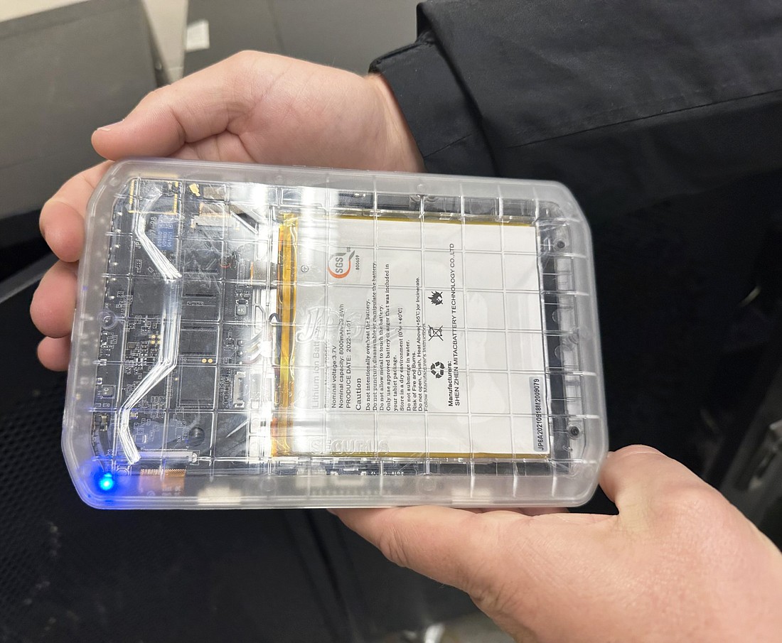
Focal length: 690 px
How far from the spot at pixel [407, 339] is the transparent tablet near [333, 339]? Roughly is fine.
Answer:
3 cm.
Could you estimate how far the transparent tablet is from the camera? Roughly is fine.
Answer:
29 cm.
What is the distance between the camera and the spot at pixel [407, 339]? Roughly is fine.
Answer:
29 cm.
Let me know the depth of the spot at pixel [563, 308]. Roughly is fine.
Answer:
30 cm.
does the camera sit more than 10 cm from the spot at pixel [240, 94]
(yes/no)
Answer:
Yes.
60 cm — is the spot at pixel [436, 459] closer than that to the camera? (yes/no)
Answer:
Yes.
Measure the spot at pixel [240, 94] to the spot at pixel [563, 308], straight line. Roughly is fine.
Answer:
17 cm.
